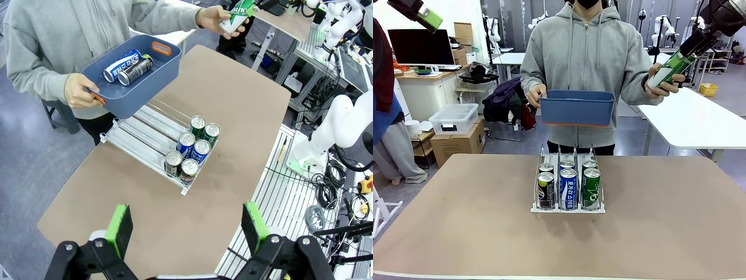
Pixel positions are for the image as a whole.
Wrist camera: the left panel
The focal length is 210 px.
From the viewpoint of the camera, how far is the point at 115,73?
1.952 ft

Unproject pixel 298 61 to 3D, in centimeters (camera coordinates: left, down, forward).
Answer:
(-135.6, -97.0, 219.6)

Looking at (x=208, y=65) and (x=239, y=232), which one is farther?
(x=208, y=65)

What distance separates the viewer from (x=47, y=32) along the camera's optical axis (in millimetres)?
445

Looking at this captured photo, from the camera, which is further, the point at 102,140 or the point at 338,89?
the point at 338,89

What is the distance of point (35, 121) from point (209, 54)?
1790 mm

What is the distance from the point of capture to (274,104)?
3.169 ft

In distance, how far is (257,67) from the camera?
1.957 m

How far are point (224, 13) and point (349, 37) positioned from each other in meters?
2.102

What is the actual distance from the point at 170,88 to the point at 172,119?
172 mm

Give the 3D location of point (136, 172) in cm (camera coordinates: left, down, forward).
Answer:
(18.4, 10.8, 72.5)

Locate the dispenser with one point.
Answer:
[143,131]

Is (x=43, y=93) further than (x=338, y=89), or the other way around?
(x=338, y=89)

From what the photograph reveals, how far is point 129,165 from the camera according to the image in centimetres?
73.2

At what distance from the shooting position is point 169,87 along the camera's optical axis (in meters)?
0.925

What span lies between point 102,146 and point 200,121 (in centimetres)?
38.0

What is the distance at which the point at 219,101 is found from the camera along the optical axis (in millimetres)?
923

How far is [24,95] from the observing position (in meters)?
1.838
